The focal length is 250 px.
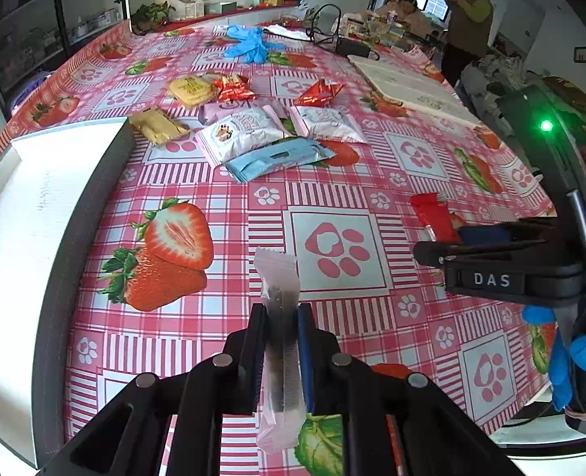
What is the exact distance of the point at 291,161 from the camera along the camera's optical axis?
0.654 ft

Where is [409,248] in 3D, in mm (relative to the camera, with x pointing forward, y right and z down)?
(191, 96, 8)

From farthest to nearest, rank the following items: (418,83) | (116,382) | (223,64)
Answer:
(418,83)
(223,64)
(116,382)

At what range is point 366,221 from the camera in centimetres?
19.7

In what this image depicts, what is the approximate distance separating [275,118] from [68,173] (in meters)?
0.212

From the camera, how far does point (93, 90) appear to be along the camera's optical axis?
25.3cm

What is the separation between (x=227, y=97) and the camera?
23.1cm

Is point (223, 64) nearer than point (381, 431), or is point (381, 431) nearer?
point (381, 431)

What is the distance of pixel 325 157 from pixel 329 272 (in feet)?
0.343

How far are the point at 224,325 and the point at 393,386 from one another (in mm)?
103

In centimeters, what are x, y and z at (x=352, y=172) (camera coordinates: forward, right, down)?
(22.3, 5.5, -6.1)

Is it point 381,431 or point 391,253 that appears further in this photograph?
point 391,253

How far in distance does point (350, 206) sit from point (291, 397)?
0.151 metres

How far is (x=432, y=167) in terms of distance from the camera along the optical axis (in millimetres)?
254

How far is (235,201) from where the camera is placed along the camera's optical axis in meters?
0.185

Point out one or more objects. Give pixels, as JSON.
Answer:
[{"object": "clear-wrapped dark snack bar", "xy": [280, 338]}, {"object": "white tray", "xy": [19, 256]}]

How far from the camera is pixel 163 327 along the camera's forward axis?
0.425 ft

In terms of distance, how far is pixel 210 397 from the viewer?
56mm
